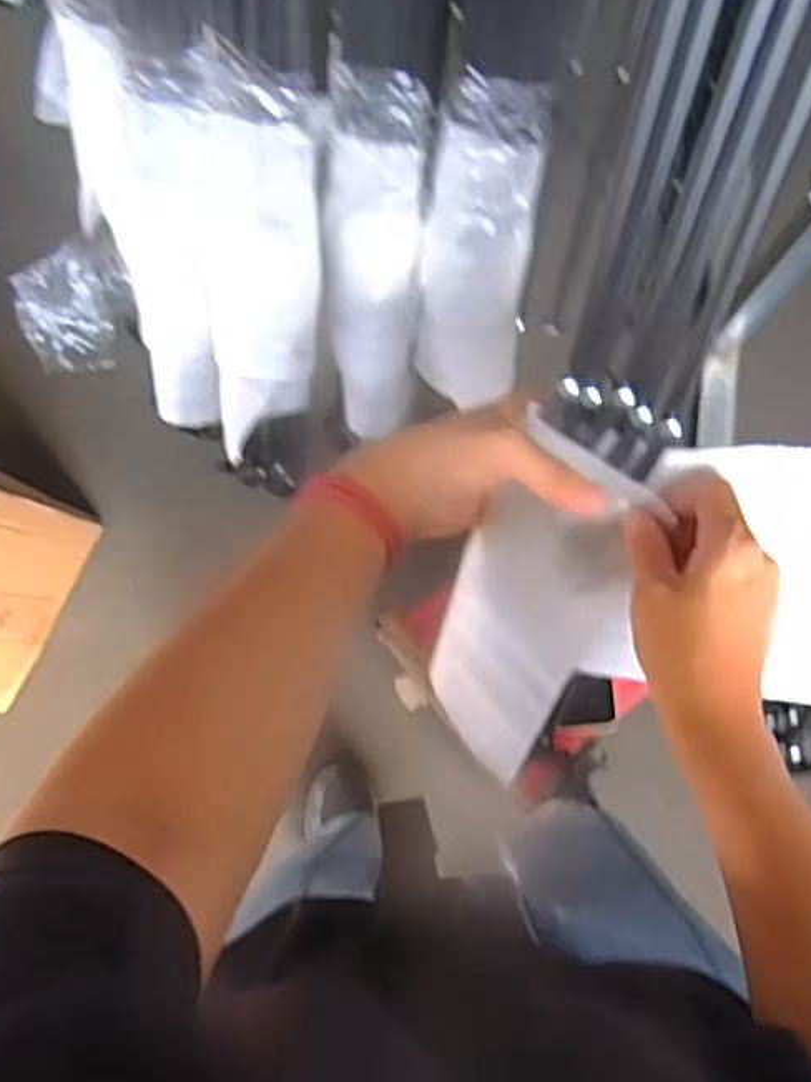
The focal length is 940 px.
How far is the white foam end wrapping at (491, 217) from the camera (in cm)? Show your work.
Endpoints: (502, 78), (455, 406)
Actual size ≈ 19.1 cm
Size in the image = √((502 - 455)² + (406 - 78)²) = 331 px
Distance from the camera = focal length · actual size / size in the image = 940 · 19.1 / 331 = 54.2 cm
